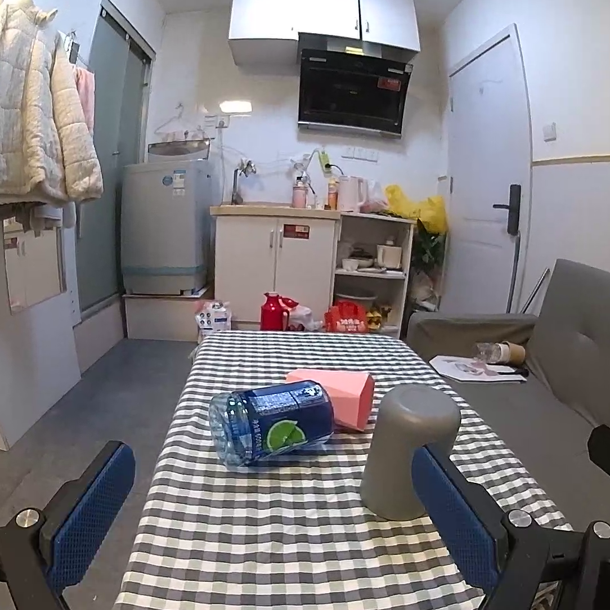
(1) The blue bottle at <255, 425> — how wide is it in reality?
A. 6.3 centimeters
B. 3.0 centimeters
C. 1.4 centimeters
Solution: A. 6.3 centimeters
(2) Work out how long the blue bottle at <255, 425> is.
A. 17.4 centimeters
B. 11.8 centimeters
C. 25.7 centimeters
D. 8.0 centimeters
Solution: B. 11.8 centimeters
